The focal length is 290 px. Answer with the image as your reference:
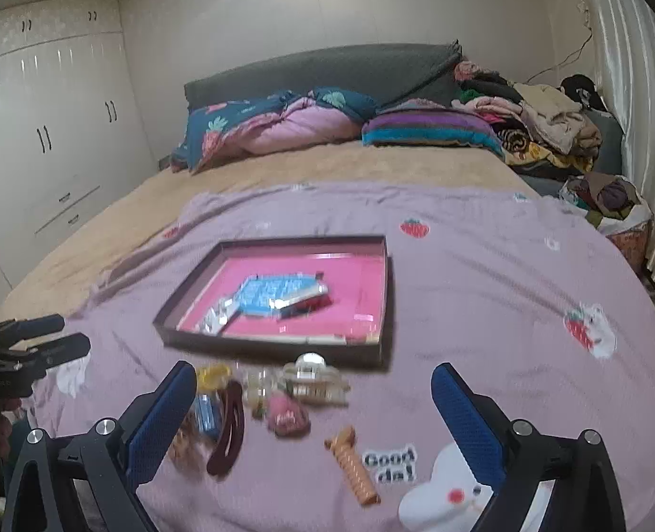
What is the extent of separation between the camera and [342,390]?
10.38 inches

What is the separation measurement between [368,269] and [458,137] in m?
0.96

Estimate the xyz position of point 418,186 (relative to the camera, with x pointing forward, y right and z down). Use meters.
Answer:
(0.716, 0.236, -0.209)

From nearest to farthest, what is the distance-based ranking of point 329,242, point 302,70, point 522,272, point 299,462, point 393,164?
1. point 299,462
2. point 522,272
3. point 329,242
4. point 393,164
5. point 302,70

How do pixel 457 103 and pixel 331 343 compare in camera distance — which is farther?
pixel 457 103

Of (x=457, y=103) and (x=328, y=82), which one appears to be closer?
(x=457, y=103)

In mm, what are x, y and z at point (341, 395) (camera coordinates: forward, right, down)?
(261, 15, 124)

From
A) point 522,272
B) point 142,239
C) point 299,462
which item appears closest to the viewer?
point 299,462

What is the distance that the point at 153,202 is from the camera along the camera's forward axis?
1.06 metres

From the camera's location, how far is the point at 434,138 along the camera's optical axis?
1.08m

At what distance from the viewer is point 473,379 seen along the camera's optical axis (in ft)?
0.84

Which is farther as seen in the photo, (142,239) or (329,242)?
(142,239)

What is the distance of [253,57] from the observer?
73.45 inches

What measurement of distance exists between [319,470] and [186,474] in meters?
0.13

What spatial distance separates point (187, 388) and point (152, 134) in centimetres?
313.8

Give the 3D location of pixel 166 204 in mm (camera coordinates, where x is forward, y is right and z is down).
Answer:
(989, -620, -248)

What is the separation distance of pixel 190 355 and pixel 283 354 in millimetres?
133

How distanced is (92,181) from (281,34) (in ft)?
6.43

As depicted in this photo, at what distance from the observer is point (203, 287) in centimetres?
45.9

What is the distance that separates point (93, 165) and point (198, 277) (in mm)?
2400

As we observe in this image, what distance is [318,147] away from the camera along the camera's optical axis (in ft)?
4.29

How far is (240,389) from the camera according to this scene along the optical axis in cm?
27.3

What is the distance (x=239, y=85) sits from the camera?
1.88 metres
